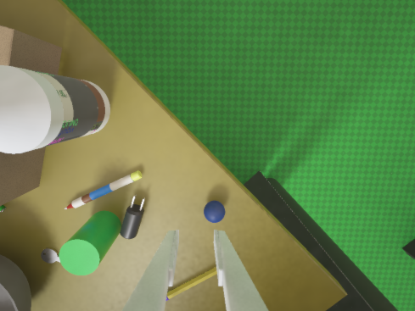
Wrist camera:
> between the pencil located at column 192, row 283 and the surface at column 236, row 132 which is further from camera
The surface at column 236, row 132
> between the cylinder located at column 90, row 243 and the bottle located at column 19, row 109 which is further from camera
The cylinder
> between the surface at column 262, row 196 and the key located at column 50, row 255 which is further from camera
The surface at column 262, row 196
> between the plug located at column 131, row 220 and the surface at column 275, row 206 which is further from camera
The surface at column 275, row 206
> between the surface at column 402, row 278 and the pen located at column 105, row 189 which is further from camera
The surface at column 402, row 278
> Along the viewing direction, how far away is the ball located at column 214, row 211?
28.8 centimetres
